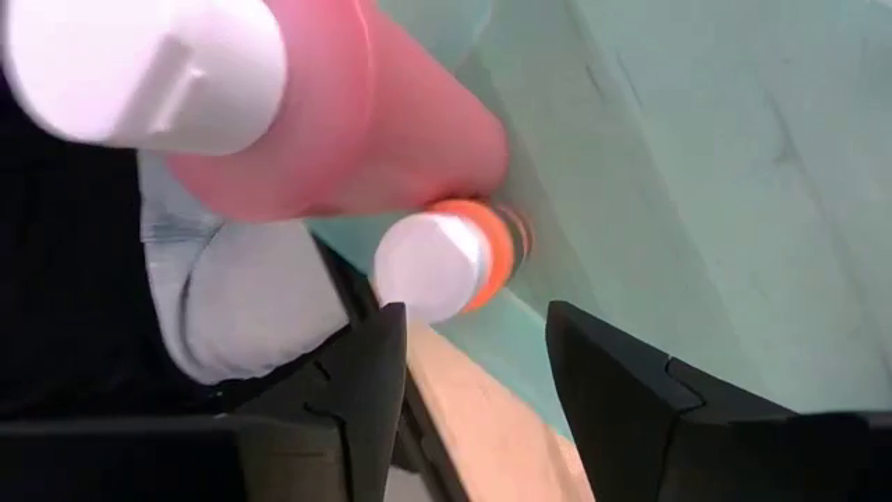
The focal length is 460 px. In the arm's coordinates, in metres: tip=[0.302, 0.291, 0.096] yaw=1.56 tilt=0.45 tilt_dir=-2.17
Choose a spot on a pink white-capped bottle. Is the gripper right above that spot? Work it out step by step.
Pink white-capped bottle: at (350, 127)
Spot straight below the gripper: (551, 266)
Error right in the picture ≈ -0.013 m
Error up in the picture ≈ 0.043 m
Picture right, in the arm's axes = (cos(yaw), sin(yaw)) = (cos(1.56), sin(1.56)) = (0.011, 1.000)
Picture up, in the arm's axes = (-sin(yaw), cos(yaw)) = (-1.000, 0.011)
Move = error right * picture right + error up * picture up = -0.013 * (0.011, 1.000) + 0.043 * (-1.000, 0.011) = (-0.043, -0.013) m
Target = tip + move = (0.302, 0.291) + (-0.043, -0.013) = (0.259, 0.278) m
Distance to move = sqrt((-0.043)^2 + (-0.013)^2) = 0.045 m
Lined up (within 0.02 m)? 0.045 >= 0.02, so no
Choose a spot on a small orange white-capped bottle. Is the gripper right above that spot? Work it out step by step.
Small orange white-capped bottle: at (460, 258)
Spot straight below the gripper: (551, 266)
Error right in the picture ≈ -0.007 m
Error up in the picture ≈ 0.017 m
Picture right, in the arm's axes = (cos(yaw), sin(yaw)) = (cos(1.56), sin(1.56)) = (0.011, 1.000)
Picture up, in the arm's axes = (-sin(yaw), cos(yaw)) = (-1.000, 0.011)
Move = error right * picture right + error up * picture up = -0.007 * (0.011, 1.000) + 0.017 * (-1.000, 0.011) = (-0.017, -0.007) m
Target = tip + move = (0.302, 0.291) + (-0.017, -0.007) = (0.285, 0.284) m
Distance to move = sqrt((-0.017)^2 + (-0.007)^2) = 0.018 m
Lined up (within 0.02 m)? 0.018 < 0.02, so yes
